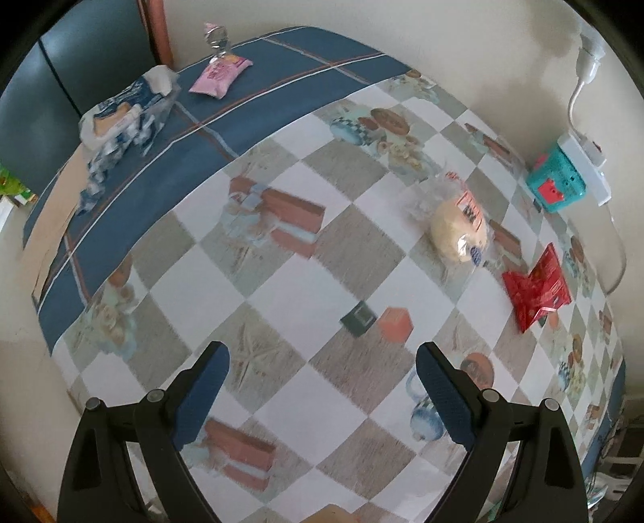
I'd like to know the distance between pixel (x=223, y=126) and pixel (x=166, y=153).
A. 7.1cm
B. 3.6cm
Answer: A
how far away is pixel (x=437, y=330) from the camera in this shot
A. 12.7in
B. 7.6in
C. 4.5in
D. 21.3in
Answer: B
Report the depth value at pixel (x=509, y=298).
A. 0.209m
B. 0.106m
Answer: A
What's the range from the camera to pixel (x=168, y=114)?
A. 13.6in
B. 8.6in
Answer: B
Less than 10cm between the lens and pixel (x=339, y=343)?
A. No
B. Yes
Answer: A
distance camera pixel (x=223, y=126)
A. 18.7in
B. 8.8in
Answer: B
